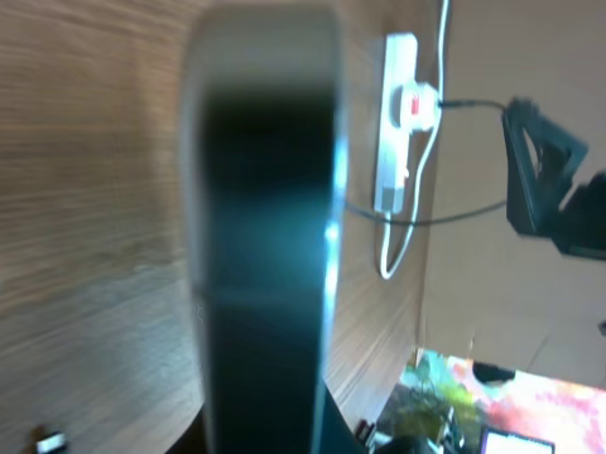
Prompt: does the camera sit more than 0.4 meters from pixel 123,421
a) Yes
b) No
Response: b) No

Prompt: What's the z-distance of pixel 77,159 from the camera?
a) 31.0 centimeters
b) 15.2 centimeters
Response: b) 15.2 centimeters

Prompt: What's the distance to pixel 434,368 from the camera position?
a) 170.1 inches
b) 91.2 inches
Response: b) 91.2 inches

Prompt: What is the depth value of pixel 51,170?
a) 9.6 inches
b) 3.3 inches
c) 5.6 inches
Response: c) 5.6 inches

